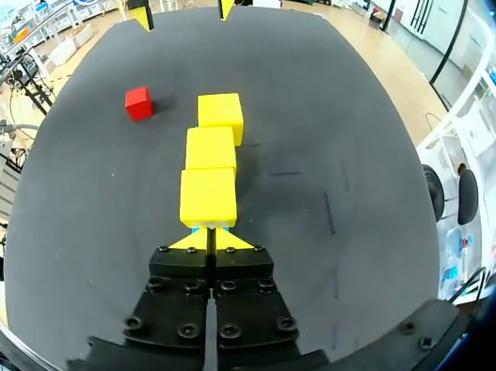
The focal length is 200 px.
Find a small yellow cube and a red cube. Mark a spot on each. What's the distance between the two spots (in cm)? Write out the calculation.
Small yellow cube: at (209, 145), depth ≈ 11.7 cm
Red cube: at (138, 102), depth ≈ 22.9 cm
Difference in the image plane ≈ 11.3 cm
Depth difference = 22.9 - 11.7 = 11.2 cm
Distance = sqrt(difference in the image plane^2 + depth difference^2) = sqrt(11.3^2 + 11.2^2) = 15.9 cm
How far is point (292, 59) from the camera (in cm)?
30.7
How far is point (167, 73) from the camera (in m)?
0.298
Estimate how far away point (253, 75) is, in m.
0.285
